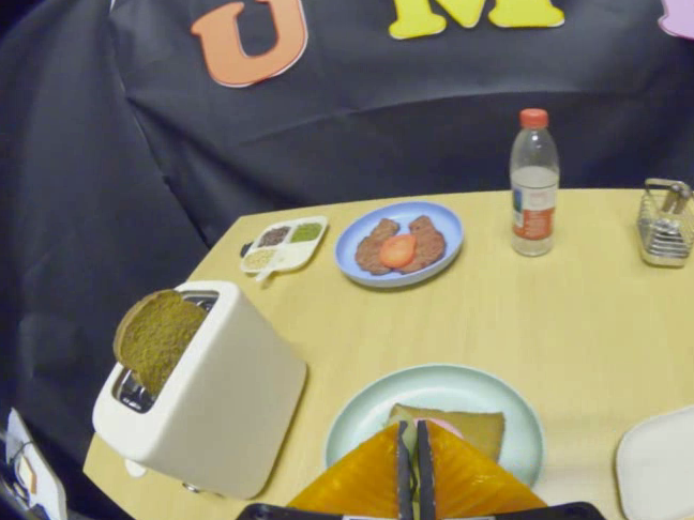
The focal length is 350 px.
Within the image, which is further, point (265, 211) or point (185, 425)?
point (265, 211)

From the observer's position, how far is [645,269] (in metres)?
0.346

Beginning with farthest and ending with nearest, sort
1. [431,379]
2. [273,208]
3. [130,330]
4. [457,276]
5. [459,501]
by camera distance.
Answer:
[273,208], [457,276], [431,379], [130,330], [459,501]

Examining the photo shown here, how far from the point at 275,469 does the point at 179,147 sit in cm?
92.0

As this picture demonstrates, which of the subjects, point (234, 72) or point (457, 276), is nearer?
point (457, 276)

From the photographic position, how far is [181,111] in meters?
0.771

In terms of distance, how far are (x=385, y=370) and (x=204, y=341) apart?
0.208m

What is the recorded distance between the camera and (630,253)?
38.0 cm

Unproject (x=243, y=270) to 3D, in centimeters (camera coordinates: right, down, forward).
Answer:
(-19.4, 2.0, 62.3)

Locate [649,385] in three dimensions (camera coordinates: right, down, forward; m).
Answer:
(0.296, 0.147, 0.222)

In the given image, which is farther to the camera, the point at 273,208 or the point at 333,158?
the point at 273,208

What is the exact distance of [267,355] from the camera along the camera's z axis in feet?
1.095

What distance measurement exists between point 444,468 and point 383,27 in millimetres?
800

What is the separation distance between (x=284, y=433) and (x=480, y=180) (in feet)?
2.309

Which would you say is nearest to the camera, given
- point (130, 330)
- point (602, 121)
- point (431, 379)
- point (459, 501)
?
point (459, 501)

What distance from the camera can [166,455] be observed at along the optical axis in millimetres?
192

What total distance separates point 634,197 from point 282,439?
2.374 feet

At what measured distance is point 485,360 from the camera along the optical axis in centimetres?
33.9

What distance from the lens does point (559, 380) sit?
0.921 ft

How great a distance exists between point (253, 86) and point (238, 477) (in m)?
0.856

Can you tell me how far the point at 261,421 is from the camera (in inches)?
11.77

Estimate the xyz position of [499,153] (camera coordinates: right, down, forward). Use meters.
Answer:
(0.324, -0.277, 0.676)

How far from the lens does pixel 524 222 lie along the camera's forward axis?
42.0 centimetres
